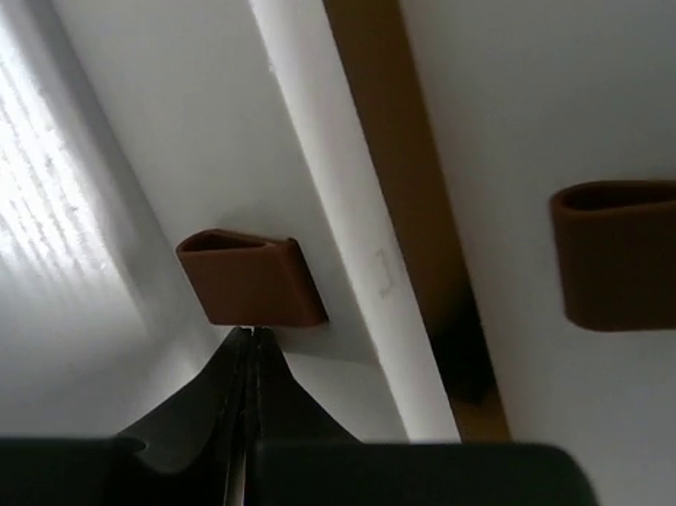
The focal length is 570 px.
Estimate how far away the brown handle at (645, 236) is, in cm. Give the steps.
Real size ≈ 2.1 cm
Edges: (645, 182), (645, 329)
Size in pixels = 329 − 182 = 147 px
Depth = focal length × real size / size in pixels = 570 × 2.1 / 147 = 8.1 cm
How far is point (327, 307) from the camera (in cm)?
12.0
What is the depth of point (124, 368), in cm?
16.0
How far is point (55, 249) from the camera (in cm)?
14.3
